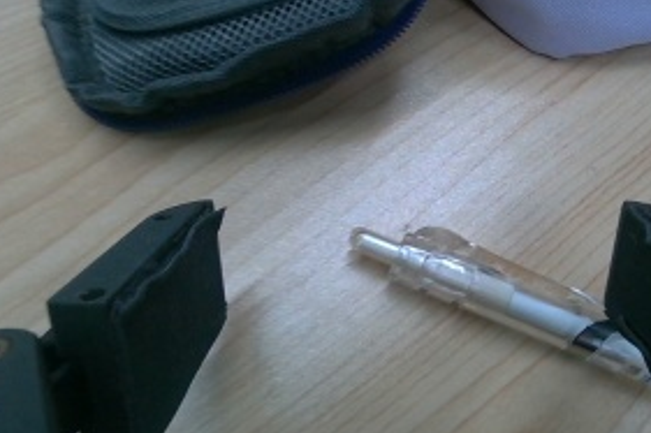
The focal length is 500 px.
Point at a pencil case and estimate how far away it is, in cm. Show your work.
Position in the image: (188, 35)
Opposite edges: (49, 43), (388, 43)
Size in the image = 388 − 49 = 339 px
Actual size ≈ 8.5 cm
Depth = focal length × actual size ÷ size in the image = 500 × 8.5 ÷ 339 = 12.5 cm
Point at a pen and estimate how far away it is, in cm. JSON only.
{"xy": [441, 265], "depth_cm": 11.7}
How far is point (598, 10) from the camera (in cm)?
14.1
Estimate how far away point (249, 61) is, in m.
0.114
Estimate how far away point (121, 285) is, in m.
0.068
